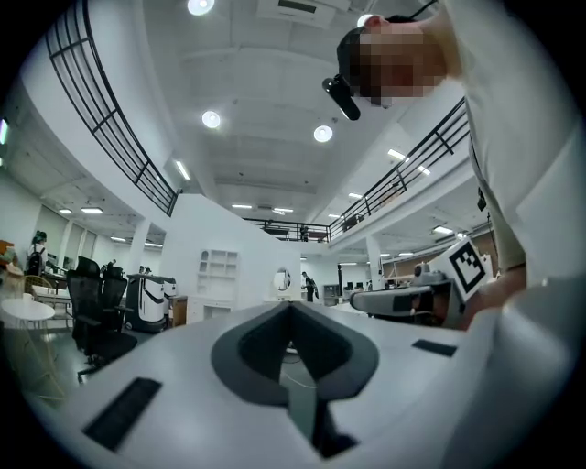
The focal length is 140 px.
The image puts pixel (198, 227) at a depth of 3.2 meters.
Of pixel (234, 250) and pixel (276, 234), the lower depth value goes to pixel (234, 250).
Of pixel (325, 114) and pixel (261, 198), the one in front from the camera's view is pixel (325, 114).
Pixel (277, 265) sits 3.4 meters from the camera.
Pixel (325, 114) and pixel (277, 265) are 4.6 meters apart.
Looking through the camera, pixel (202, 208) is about 3.4 meters away.
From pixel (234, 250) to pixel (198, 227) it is 1.2 meters.
